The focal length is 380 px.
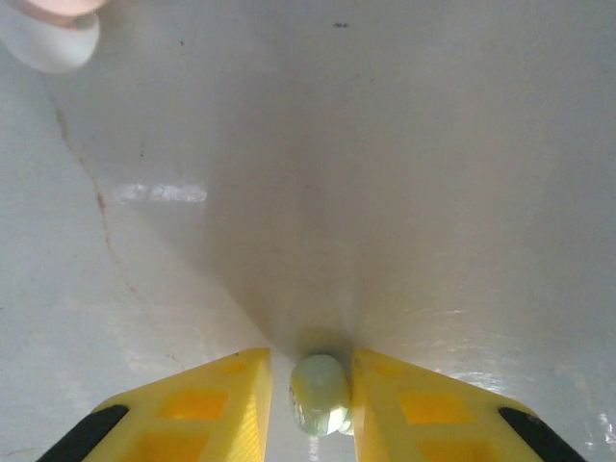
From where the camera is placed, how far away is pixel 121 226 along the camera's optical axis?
0.077 metres

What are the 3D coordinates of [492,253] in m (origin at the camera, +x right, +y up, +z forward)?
(0.036, -0.004, 0.074)

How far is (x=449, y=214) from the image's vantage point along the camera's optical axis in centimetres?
6.9

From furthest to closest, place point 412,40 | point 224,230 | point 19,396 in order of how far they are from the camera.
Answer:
point 19,396 > point 224,230 > point 412,40

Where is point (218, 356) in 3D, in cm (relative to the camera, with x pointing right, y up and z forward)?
(-2.3, -3.3, 9.8)

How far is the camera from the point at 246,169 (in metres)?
0.067

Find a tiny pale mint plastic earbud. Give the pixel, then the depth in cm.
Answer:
(319, 393), 9.0 cm

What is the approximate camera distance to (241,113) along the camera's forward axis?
0.062 metres

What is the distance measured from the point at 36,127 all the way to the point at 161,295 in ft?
0.137

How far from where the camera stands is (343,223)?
0.237 feet

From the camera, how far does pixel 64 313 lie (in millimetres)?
93

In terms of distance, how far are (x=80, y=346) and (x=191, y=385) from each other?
0.049 metres

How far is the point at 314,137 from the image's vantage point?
0.063 m

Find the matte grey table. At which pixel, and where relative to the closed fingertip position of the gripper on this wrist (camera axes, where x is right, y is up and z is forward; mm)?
[385, 173], offset (12, 44, -28)

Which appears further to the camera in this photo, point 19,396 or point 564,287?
point 19,396

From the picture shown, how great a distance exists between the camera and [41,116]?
65 millimetres

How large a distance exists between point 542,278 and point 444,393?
0.031 metres

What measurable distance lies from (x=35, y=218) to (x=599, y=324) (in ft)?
0.401

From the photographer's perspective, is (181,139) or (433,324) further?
(433,324)
